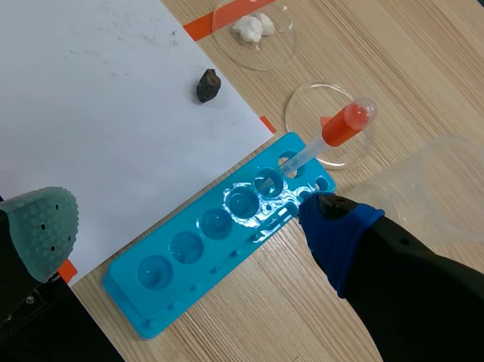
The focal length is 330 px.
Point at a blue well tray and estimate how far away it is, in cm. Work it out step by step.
Pixel: (148, 273)
Endpoints: (192, 202), (239, 261)
Apparent size = √((239 - 192)² + (261 - 202)²) = 75 px
Physical size ≈ 5.8 cm
Depth = focal length · physical size / apparent size = 330 · 5.8 / 75 = 25.5 cm
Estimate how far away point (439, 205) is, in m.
0.331
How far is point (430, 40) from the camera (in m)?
0.396
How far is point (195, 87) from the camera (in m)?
0.298
